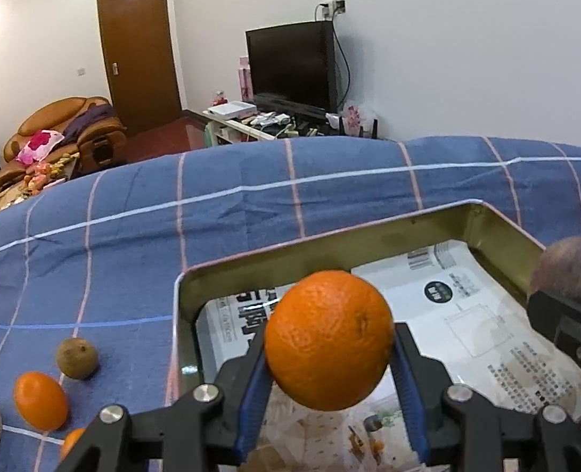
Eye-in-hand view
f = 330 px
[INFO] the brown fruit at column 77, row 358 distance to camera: 158 millimeters
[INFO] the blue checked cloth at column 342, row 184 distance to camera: 234 millimeters
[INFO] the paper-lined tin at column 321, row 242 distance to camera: 185 millimeters
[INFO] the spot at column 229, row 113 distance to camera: 1885 millimeters
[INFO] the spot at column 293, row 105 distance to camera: 1627 millimeters
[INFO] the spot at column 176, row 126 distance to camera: 3766 millimeters
